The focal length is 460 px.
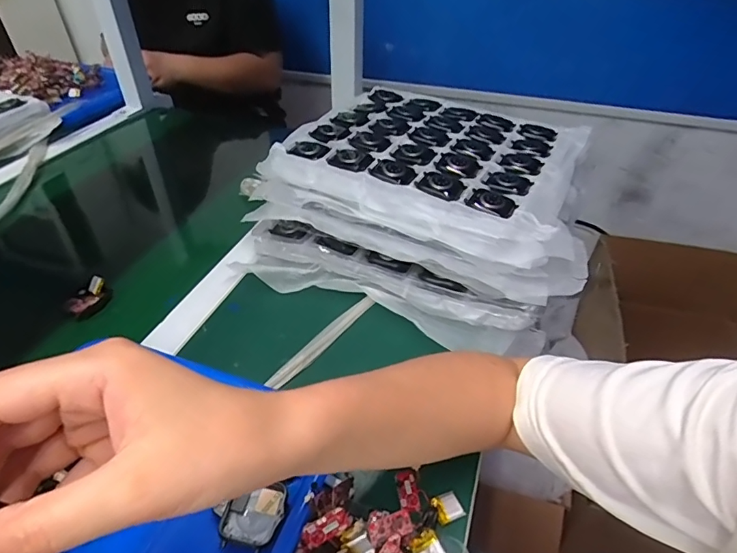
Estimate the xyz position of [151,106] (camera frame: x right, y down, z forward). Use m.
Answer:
(-0.401, -0.315, 0.856)

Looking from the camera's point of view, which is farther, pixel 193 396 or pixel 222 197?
pixel 222 197

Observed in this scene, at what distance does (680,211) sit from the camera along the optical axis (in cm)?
101.6

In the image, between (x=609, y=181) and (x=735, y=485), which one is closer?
(x=735, y=485)

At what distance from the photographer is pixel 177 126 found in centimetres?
91.5

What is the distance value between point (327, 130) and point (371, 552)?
0.44m

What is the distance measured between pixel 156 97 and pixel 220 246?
0.33 m

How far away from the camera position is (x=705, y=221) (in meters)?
1.03

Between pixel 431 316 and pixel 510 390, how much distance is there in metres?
0.16

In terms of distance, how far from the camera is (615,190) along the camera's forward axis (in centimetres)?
102.0

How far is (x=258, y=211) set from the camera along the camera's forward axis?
20.76 inches

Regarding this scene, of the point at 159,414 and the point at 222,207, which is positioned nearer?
the point at 159,414

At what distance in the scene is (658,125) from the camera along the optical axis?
86.4 cm

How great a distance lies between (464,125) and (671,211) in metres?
0.73

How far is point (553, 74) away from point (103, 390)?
973 millimetres

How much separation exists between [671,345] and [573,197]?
704mm

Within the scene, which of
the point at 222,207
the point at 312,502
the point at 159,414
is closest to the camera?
the point at 159,414

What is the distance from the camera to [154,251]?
3.410ft

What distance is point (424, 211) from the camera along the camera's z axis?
0.44m

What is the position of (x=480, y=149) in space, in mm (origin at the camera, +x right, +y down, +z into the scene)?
(122, -138, 506)

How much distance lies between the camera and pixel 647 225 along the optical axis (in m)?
1.08

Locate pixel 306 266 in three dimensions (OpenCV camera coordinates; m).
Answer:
(-0.069, -0.011, 0.510)

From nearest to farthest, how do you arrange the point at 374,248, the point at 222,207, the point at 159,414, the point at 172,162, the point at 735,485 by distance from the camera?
the point at 159,414 → the point at 735,485 → the point at 374,248 → the point at 172,162 → the point at 222,207
